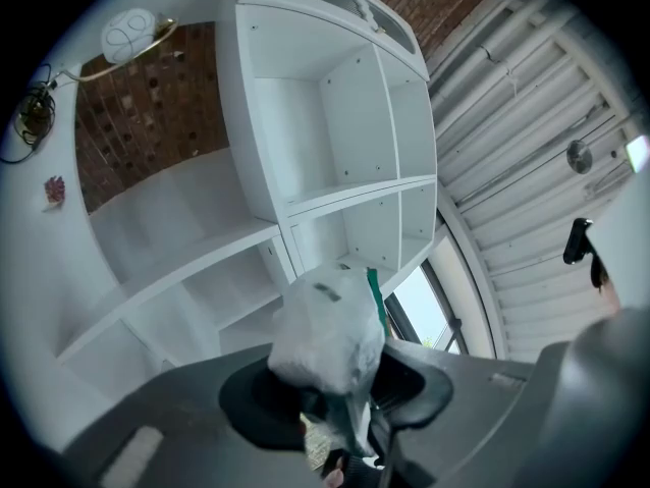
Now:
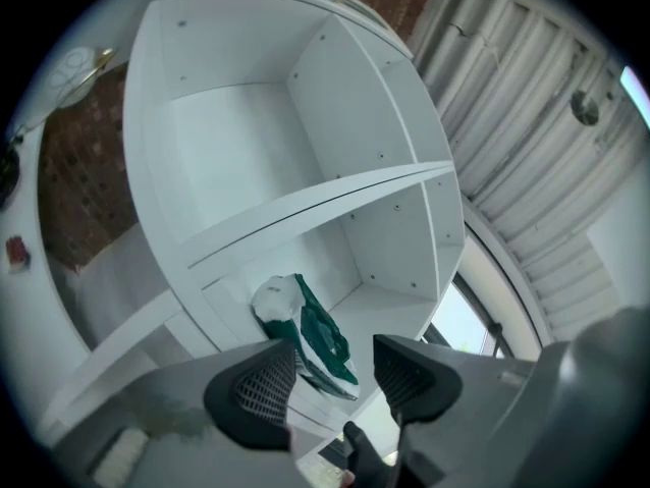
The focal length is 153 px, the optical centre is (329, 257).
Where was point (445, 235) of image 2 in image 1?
[418, 230]
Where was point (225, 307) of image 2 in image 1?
[297, 238]
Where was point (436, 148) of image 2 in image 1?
[424, 163]
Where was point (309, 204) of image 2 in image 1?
[336, 201]
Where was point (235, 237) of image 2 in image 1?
[307, 211]
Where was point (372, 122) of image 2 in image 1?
[377, 145]
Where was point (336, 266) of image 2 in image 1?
[332, 237]
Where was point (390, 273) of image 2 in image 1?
[370, 248]
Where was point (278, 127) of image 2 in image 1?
[308, 125]
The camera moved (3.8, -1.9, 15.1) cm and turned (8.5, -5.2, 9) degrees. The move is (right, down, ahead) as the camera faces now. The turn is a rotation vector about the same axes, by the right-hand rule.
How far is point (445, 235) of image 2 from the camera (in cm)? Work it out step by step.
Match in image 1: (418, 230)
Lens distortion: too large to triangulate
Depth by eye ≈ 46.3 cm
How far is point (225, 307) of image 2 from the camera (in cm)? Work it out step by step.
Match in image 1: (297, 238)
Lens distortion: too large to triangulate
Depth by eye ≈ 8.5 cm
